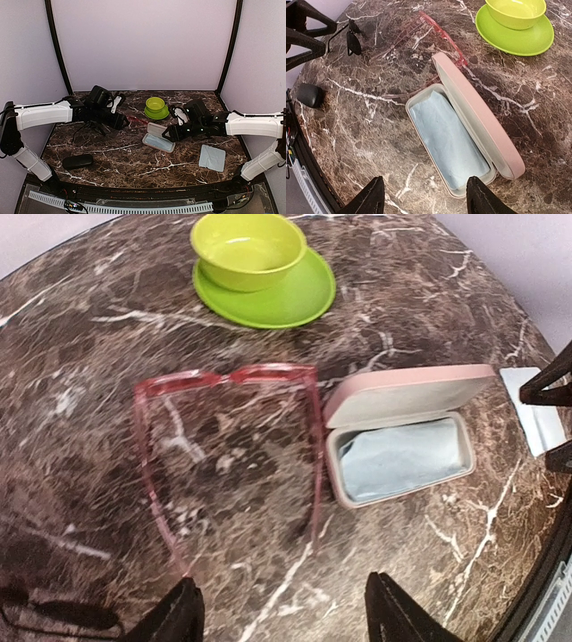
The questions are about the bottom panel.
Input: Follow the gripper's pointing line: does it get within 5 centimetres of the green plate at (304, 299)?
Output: Nope
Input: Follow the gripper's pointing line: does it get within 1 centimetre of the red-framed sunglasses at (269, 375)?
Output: Nope
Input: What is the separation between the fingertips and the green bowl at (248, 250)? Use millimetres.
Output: 334
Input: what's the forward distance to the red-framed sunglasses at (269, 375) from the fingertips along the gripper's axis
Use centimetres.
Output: 21.0
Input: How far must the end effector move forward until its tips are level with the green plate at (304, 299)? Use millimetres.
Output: 273
